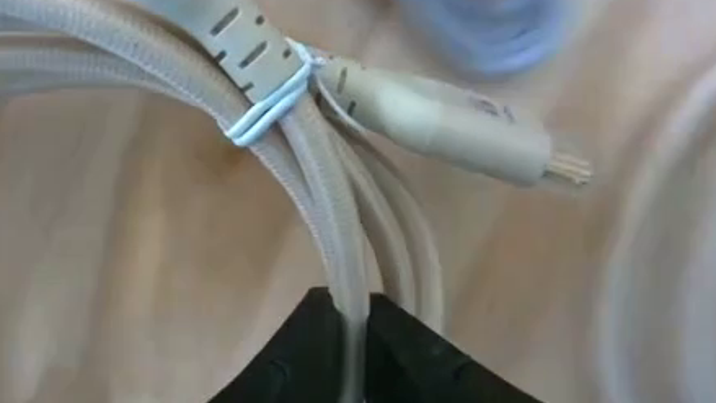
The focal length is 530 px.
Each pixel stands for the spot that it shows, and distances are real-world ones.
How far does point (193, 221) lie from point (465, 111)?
0.225 ft

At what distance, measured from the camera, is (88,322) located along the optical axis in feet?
0.413

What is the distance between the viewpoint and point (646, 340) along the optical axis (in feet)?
0.575

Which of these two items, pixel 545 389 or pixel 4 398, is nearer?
pixel 4 398

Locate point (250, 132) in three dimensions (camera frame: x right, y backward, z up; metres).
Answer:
(-0.019, -0.091, 0.012)

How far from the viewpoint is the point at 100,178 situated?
119 mm

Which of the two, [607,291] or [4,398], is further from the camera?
[607,291]

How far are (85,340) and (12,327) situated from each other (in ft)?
0.059

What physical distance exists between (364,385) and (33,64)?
84 millimetres

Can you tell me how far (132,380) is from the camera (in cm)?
13.3

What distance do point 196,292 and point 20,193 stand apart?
4.8cm

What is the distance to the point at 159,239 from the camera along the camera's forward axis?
4.94 inches

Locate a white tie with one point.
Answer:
(265, 105)

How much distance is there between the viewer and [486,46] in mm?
135

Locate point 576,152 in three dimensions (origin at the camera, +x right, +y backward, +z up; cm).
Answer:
(5.9, -15.2, 1.3)

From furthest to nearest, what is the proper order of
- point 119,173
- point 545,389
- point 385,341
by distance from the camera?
point 545,389, point 119,173, point 385,341

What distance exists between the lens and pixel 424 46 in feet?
0.437

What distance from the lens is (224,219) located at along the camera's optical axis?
12.9cm
